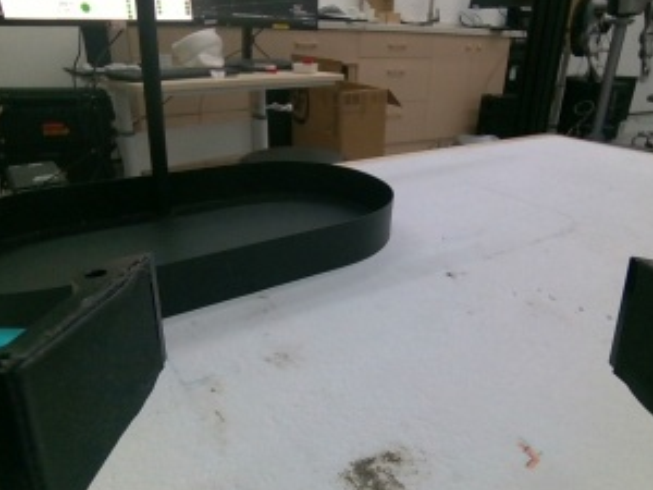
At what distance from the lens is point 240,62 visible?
1839 mm

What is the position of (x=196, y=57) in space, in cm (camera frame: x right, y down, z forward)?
(-46.6, -67.4, 171.4)

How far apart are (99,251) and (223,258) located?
117mm

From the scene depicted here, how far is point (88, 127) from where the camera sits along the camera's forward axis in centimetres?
249.8

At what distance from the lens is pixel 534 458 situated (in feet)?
0.54

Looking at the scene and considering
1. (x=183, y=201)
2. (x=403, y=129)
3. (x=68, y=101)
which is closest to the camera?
(x=183, y=201)

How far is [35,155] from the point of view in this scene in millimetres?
2460

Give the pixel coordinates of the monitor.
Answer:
[81,3]

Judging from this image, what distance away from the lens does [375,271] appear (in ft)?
0.97

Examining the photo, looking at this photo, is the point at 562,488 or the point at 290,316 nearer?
the point at 562,488

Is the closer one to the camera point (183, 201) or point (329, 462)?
point (329, 462)

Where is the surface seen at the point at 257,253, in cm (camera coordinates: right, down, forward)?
(-3.7, 0.5, 26.0)

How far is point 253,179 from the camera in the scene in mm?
409

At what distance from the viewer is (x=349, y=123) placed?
239.4cm

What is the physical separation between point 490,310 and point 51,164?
182.7cm

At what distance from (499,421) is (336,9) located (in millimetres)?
2890

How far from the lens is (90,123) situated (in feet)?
8.17

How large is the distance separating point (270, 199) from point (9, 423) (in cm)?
36.1
